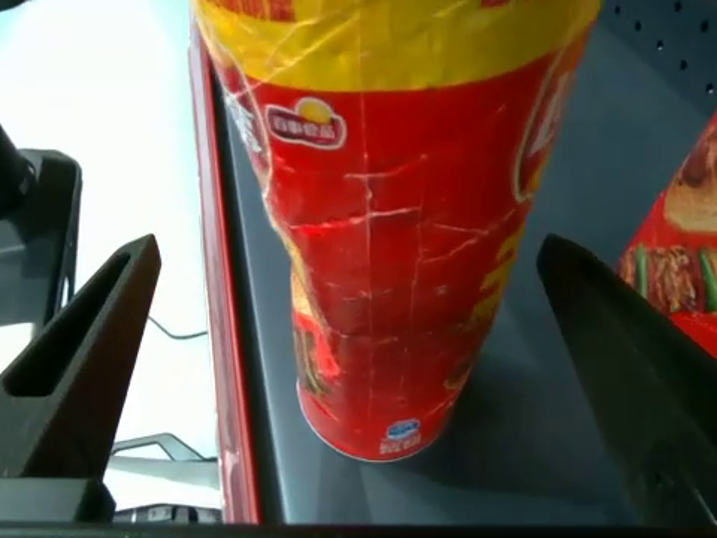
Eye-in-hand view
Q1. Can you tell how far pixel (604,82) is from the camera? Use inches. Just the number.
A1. 12.1

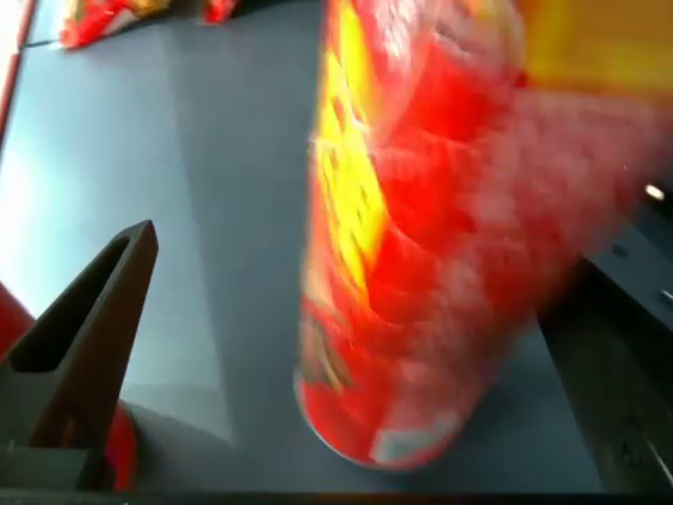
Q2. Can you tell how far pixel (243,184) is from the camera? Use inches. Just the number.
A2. 10.2

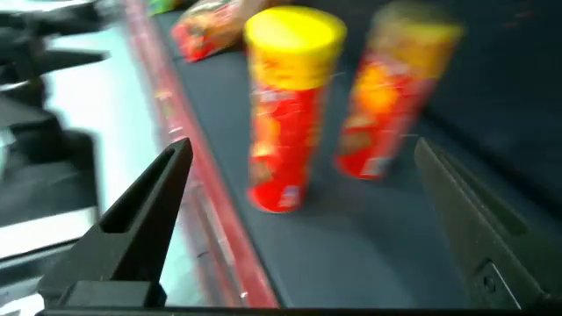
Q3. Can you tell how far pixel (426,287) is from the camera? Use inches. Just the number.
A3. 12.2

